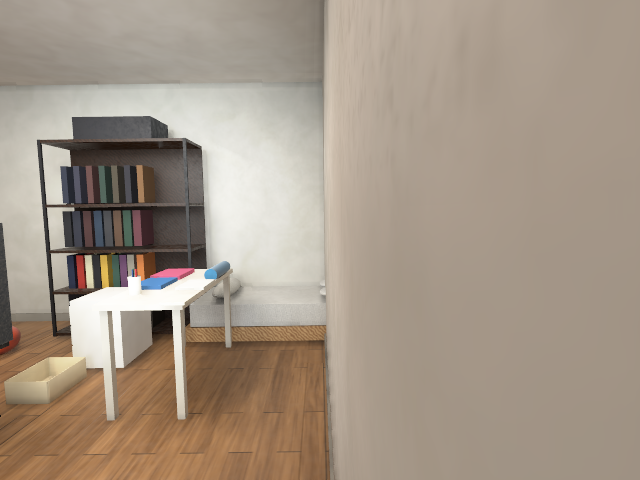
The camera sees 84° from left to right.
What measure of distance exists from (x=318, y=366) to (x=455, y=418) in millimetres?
2924

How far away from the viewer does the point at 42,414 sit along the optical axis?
2273mm

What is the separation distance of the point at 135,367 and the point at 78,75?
3.066 m

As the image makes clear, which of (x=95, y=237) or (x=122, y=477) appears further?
(x=95, y=237)

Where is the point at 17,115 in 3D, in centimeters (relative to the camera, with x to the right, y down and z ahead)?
(-343.9, -141.5, 401.4)

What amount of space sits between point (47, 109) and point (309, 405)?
431.1 centimetres

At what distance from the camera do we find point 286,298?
3622 mm

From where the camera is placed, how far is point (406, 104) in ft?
0.747

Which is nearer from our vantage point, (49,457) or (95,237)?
(49,457)

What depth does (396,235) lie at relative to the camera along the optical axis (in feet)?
0.860

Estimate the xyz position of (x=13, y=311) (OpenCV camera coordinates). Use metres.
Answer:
(-3.663, 0.854, 4.220)

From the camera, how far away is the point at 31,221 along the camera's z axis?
13.529ft

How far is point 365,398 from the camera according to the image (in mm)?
459

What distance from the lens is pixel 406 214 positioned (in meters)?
0.231

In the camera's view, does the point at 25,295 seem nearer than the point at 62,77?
No

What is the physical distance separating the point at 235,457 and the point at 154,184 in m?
3.009

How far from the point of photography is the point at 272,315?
3436 mm

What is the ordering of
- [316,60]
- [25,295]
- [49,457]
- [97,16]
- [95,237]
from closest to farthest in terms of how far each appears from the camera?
[49,457] < [97,16] < [316,60] < [95,237] < [25,295]

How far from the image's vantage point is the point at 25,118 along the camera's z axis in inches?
158.17

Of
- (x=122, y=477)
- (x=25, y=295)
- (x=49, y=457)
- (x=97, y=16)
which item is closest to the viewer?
(x=122, y=477)

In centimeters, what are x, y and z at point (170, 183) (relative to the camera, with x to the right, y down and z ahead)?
(-166.6, -63.0, 393.6)

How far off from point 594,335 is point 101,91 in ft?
16.286

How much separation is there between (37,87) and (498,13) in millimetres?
5318
